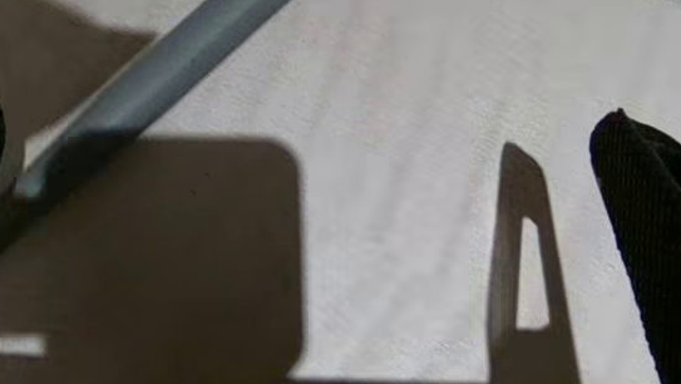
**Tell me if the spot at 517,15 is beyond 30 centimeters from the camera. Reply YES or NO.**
NO

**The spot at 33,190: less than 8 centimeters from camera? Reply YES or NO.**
NO

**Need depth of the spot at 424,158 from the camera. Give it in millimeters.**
Looking through the camera, the spot at 424,158 is about 148 millimeters away.

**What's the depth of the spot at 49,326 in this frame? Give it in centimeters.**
Seen from the camera, the spot at 49,326 lies at a depth of 13.5 centimeters.

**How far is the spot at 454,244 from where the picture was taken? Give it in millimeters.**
The spot at 454,244 is at a depth of 148 millimeters.

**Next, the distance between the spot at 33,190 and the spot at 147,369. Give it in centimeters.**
The 3D distance between the spot at 33,190 and the spot at 147,369 comes to 3.7 centimeters.

